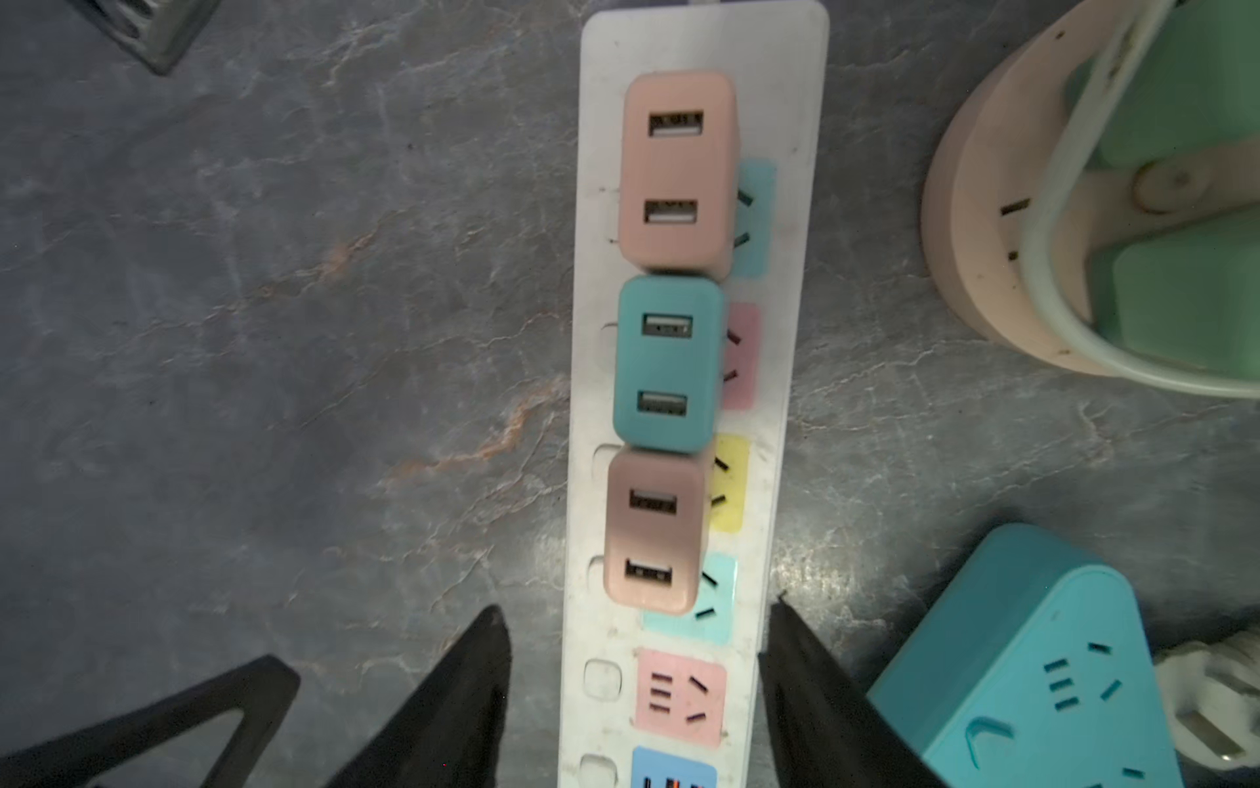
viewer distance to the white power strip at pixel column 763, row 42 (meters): 0.14
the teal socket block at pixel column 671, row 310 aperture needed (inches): 1
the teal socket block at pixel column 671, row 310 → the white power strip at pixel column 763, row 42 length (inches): 4
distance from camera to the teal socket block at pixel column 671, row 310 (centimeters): 11
